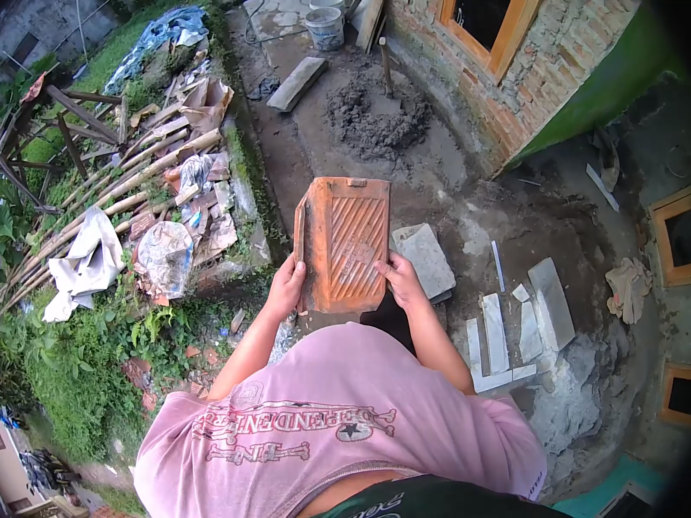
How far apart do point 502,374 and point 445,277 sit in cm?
82.3

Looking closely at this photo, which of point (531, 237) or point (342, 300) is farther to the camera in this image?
point (531, 237)

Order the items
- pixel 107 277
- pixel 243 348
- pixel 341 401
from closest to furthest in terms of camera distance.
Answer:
pixel 341 401, pixel 243 348, pixel 107 277

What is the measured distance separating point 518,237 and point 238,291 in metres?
1.821

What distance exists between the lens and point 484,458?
186 millimetres

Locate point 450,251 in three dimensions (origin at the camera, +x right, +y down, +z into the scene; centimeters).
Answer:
(63.1, -4.4, 151.4)

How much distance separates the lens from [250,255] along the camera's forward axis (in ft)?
4.302

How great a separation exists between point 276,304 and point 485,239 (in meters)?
1.435

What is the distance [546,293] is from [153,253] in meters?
2.410

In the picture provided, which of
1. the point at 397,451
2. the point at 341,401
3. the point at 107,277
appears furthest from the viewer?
the point at 107,277

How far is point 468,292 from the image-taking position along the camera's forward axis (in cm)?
148.1

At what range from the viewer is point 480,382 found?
1358 millimetres

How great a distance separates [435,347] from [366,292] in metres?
0.193

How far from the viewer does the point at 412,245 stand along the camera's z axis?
4.346 feet

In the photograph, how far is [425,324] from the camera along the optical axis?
0.538 meters

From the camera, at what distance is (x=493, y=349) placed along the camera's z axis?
138.9cm

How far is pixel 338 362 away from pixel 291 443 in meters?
0.159

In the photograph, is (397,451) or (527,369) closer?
(397,451)

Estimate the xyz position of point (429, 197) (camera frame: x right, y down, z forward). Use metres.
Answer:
(0.530, -0.380, 1.579)

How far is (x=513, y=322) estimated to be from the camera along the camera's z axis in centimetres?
139.4

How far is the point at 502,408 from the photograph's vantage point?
0.266 meters

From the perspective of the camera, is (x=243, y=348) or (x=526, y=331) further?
(x=526, y=331)

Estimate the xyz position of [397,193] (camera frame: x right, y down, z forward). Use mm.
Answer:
(324, -401, 1590)
